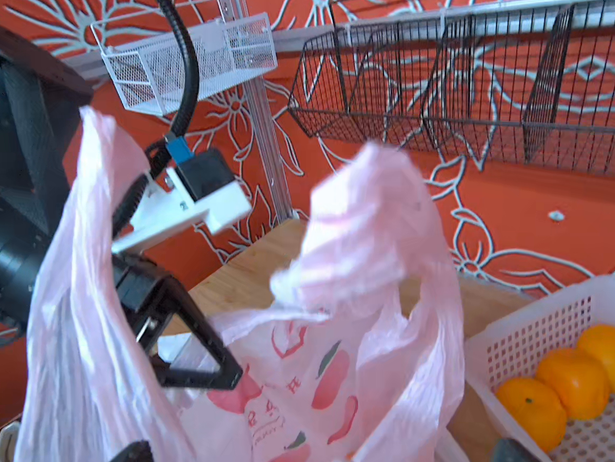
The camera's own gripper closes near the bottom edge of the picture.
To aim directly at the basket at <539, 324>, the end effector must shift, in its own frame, down.
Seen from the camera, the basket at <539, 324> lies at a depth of 44.4 centimeters.
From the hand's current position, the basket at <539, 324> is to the right.
